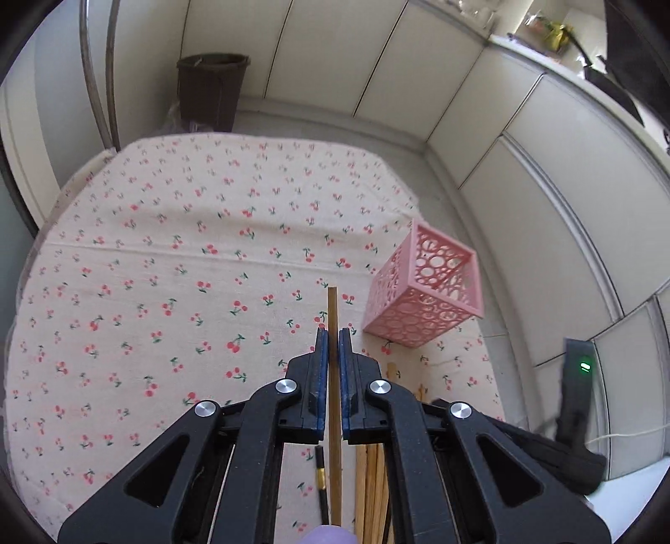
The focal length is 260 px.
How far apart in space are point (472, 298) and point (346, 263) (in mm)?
150

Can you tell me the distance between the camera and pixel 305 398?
7.4cm

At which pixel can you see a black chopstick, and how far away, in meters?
[320, 473], 0.172 meters

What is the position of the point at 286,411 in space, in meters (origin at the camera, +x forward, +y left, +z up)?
(0.069, 0.015, -0.042)

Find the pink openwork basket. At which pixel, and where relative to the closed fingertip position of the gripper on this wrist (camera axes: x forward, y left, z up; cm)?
(423, 289), offset (5.2, -6.6, 2.3)

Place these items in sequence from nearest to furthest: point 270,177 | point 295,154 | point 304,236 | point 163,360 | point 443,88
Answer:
point 163,360, point 304,236, point 270,177, point 295,154, point 443,88

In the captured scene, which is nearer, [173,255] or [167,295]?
[167,295]

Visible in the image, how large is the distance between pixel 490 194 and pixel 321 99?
783mm

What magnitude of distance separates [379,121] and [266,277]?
109.7 cm

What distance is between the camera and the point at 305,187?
34.5 centimetres

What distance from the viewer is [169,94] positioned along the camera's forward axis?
2.130ft

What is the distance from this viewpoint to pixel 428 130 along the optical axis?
108.3 cm

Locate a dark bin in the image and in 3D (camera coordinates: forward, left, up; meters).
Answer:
[212,90], at (0.587, 0.382, 0.568)

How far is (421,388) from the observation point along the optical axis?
0.244 m

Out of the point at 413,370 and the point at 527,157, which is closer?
the point at 413,370

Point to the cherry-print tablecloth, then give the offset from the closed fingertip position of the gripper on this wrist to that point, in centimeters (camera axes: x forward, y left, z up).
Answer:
(189, 260), offset (10.9, 15.2, 4.8)

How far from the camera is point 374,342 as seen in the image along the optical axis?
0.258m

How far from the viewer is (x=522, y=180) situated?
62.9 centimetres

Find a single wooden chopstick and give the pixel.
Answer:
(333,318)

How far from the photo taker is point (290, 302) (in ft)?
0.830

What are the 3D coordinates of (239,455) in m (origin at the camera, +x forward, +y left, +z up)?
(0.045, 0.022, -0.042)

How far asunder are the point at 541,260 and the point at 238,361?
0.785 metres
